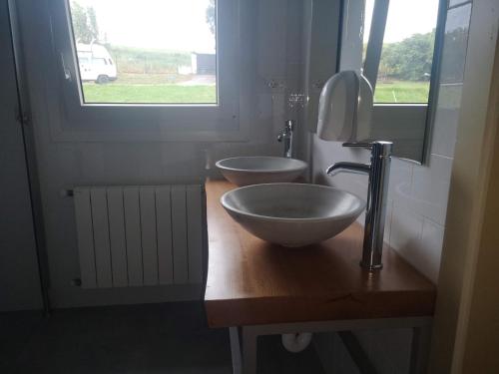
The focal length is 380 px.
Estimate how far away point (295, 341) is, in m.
1.336
